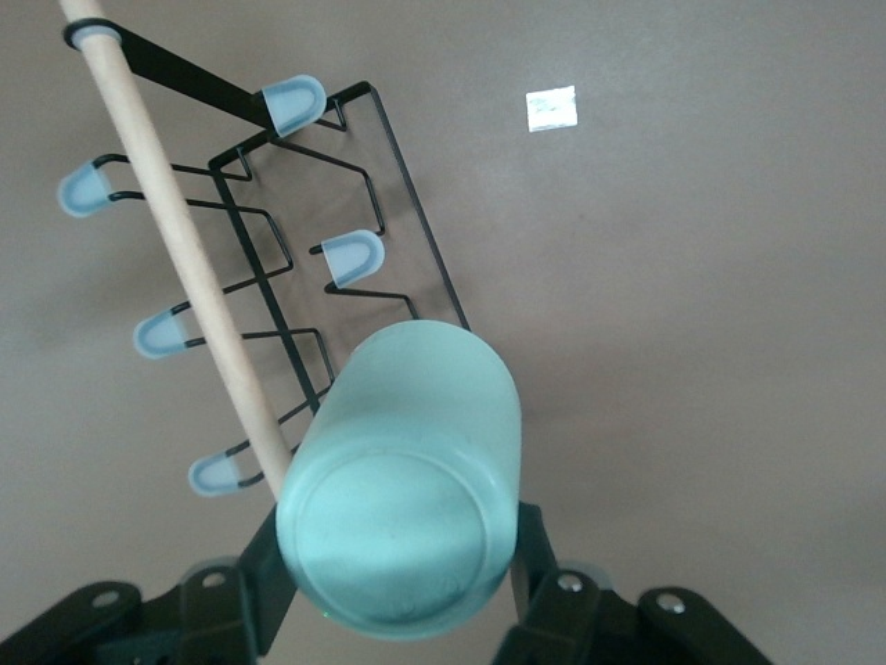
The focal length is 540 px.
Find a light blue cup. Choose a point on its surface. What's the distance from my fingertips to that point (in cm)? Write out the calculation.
Where the fingertips would meet: at (411, 529), depth ≈ 16.4 cm
Light blue cup: at (398, 504), depth ≈ 11.9 cm
Ahead = object depth - fingertip depth = 11.9 - 16.4 = -4.5 cm
Right of the fingertips ≈ 0.0 cm
Down from the fingertips ≈ -2.2 cm
Straight-line distance = sqrt(ahead^2 + right^2 + down^2) = sqrt((-4.5)^2 + 0.0^2 + (-2.2)^2) = 5.0 cm
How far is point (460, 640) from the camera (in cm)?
41.8
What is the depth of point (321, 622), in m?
0.44
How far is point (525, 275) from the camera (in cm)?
36.0
